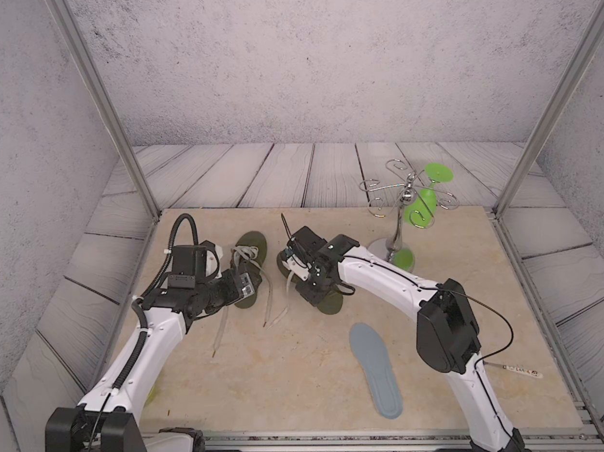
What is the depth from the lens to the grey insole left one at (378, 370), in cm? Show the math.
Edge pixels: (360, 322), (396, 417)
Real span ~ 23.8 cm
Span in the image = sqrt((396 - 360)**2 + (417 - 322)**2) = 102 px
Focal length ~ 360 px
Distance = focal length * real span / span in the image = 360 * 23.8 / 102 = 84.0 cm
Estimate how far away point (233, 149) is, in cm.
109.8
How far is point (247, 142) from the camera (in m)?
1.08
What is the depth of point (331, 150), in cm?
110.4
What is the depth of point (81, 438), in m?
0.44
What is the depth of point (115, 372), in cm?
46.8
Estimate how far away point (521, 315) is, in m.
0.98
